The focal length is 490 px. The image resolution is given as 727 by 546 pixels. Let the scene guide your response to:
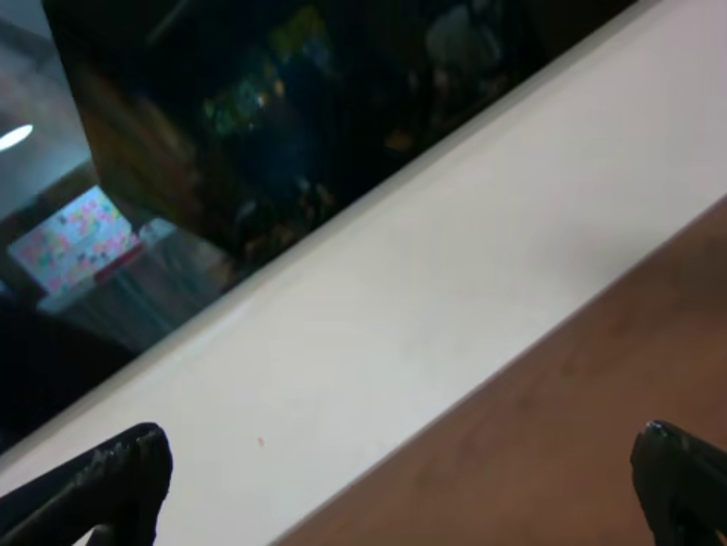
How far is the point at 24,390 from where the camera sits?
769mm

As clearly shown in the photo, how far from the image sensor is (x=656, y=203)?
0.836m

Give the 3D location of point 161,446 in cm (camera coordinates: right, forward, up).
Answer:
(-3.8, 9.6, -3.3)

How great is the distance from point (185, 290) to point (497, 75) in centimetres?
61.0

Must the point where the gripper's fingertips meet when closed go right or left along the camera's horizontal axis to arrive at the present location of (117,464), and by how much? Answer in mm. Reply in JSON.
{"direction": "left", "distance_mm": 47}

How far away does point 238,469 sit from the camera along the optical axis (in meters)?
0.802

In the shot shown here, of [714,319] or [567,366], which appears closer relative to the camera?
[714,319]

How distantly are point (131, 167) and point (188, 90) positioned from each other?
14.1 centimetres

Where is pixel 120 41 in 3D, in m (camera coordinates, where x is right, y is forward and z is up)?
(-0.339, 0.715, 0.324)

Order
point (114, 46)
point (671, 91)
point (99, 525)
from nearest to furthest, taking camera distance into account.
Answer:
point (99, 525) < point (114, 46) < point (671, 91)

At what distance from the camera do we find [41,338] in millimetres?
762

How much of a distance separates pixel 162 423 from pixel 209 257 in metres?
0.259

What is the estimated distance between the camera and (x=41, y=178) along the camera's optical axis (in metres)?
0.729

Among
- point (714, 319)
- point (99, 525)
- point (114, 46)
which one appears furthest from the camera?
point (114, 46)

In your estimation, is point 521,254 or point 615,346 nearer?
point 615,346

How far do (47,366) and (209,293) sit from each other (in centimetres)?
25.6

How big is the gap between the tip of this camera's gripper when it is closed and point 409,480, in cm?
73.4

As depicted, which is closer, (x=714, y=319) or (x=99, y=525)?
(x=99, y=525)

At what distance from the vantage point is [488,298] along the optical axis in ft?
2.665

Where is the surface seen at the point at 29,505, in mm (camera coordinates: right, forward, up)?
(-43, 66, -30)

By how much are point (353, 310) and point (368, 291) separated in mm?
37

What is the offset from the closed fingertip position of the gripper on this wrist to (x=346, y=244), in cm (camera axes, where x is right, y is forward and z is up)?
(-3.1, 64.9, 7.6)

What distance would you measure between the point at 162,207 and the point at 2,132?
22.2 cm

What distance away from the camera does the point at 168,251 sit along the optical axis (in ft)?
2.522

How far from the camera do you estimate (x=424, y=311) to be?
0.795 meters

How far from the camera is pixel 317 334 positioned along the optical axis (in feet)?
2.526

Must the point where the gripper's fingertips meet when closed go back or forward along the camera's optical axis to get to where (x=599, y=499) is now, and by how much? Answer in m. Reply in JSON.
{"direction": "forward", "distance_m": 0.462}
